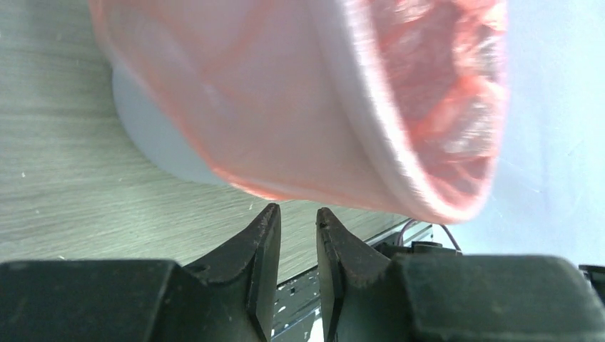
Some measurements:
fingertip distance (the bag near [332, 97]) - 5.9 cm
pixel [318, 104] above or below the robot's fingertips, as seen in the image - above
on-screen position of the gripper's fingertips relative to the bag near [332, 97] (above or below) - below
